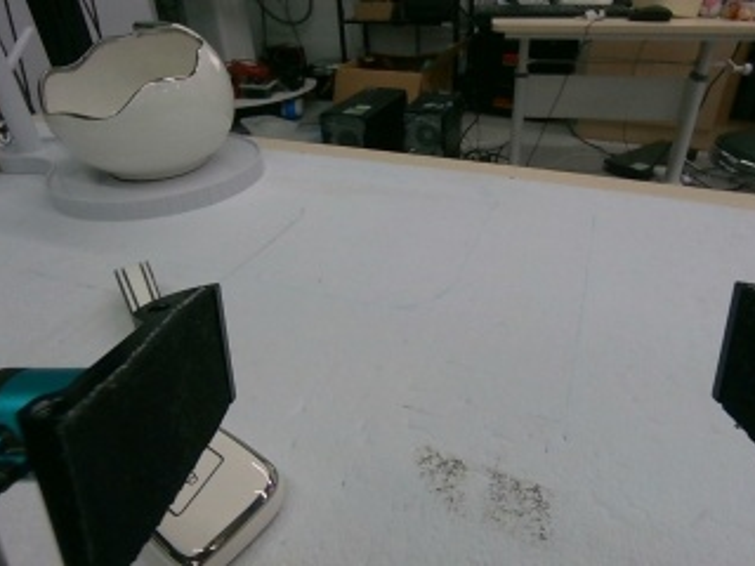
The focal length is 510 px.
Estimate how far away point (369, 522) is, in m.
0.173
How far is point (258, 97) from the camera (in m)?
2.635
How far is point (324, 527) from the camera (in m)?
0.172
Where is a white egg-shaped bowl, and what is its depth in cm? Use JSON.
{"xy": [138, 102], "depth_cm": 34.5}
